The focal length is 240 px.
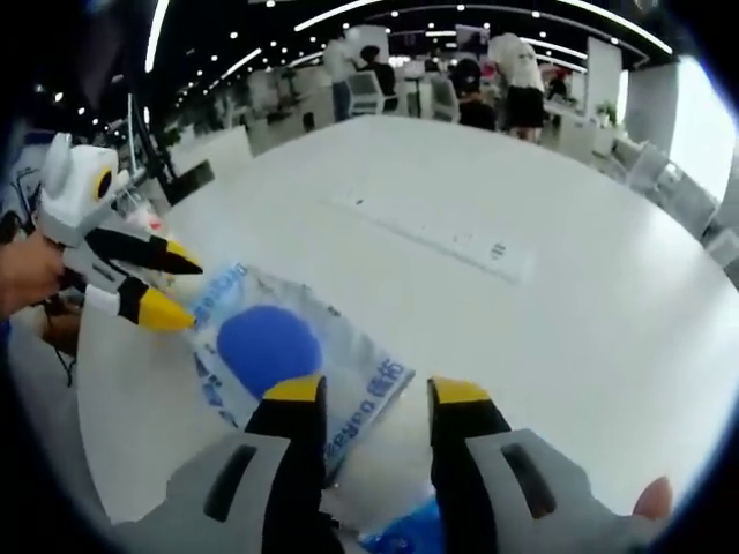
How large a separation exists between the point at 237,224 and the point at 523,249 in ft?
1.33

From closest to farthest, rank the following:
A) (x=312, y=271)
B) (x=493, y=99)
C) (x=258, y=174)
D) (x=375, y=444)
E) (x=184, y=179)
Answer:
(x=375, y=444)
(x=312, y=271)
(x=258, y=174)
(x=184, y=179)
(x=493, y=99)

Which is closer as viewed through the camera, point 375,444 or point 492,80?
point 375,444

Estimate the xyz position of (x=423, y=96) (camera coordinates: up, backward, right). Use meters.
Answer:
(2.426, -2.700, 0.671)

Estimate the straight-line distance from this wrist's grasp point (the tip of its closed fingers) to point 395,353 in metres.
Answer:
0.05

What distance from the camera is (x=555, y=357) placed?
15.3cm

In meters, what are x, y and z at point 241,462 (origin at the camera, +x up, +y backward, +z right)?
(-0.056, -0.048, -0.039)

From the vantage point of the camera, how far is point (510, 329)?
0.18 metres

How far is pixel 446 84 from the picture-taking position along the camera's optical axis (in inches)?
65.53

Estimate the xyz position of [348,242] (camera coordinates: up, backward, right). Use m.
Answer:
(0.033, -0.277, -0.030)

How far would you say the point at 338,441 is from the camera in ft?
0.40

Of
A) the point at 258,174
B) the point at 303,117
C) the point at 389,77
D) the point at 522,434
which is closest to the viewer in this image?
the point at 522,434

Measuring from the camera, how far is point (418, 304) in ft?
0.69

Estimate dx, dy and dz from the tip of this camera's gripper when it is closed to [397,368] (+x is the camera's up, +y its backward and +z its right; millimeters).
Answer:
(-9, -25, 4)

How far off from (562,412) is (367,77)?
9.252 ft

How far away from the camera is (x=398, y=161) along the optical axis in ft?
1.46

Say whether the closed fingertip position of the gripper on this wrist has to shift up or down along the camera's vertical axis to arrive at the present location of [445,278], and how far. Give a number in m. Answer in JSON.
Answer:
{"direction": "up", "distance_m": 0.049}

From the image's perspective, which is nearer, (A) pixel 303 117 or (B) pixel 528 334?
(B) pixel 528 334

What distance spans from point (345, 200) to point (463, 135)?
18.02 inches

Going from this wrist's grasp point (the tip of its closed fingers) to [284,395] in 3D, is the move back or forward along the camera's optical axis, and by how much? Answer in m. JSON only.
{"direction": "back", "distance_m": 0.039}

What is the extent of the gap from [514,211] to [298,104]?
5.32 meters

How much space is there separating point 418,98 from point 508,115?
5.182 ft

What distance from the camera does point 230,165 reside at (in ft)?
5.22

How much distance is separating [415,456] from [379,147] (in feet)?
1.88

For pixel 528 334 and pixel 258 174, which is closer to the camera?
pixel 528 334

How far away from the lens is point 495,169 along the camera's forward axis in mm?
401

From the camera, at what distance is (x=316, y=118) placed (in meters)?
4.11
